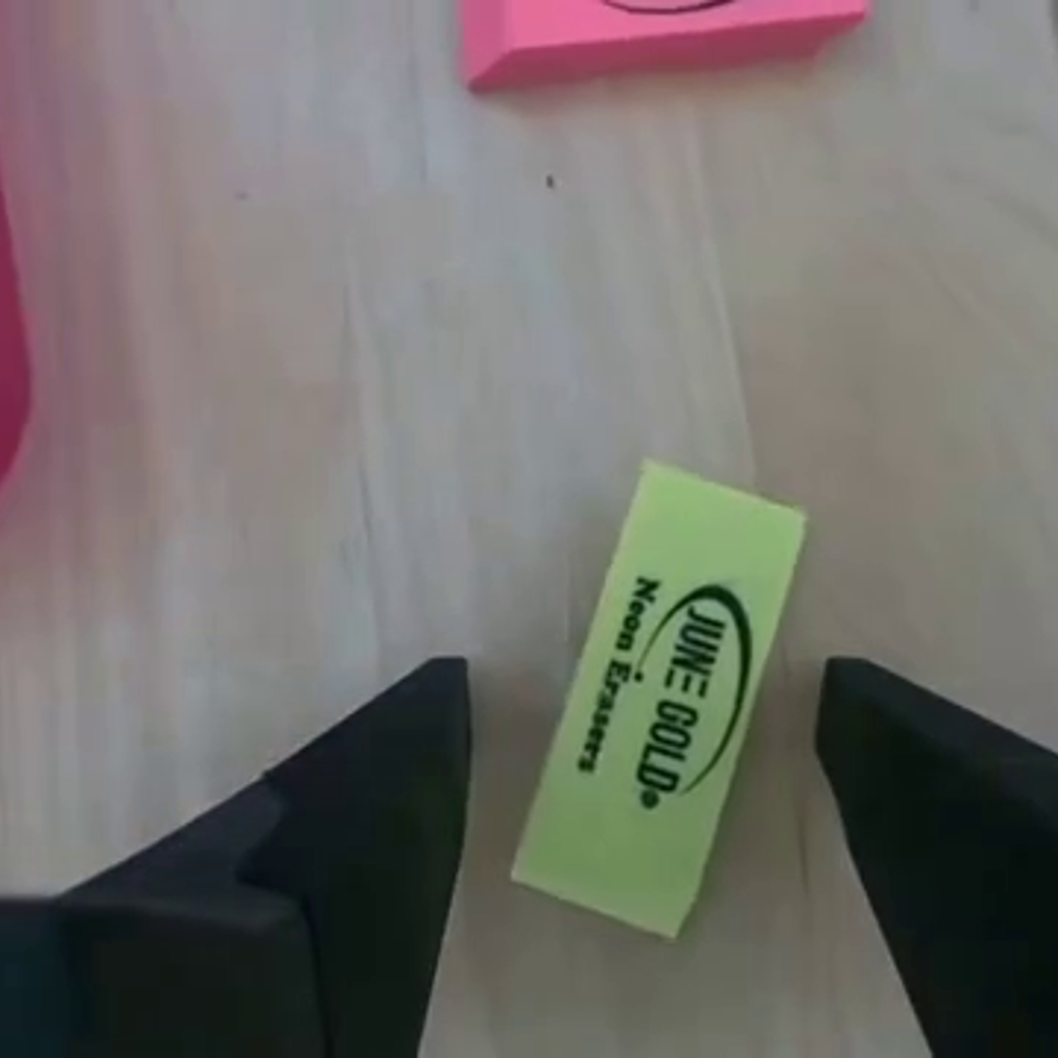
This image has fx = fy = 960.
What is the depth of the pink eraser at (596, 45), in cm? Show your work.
True span ≈ 4.0 cm
Edge pixels: (465, 45), (818, 45)
Span in pixels = 818 - 465 = 353 px
Depth = focal length * true span / span in pixels = 960 * 4.0 / 353 = 10.9 cm
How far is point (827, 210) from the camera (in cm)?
10.3
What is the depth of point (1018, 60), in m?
0.104
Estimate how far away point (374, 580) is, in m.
0.102
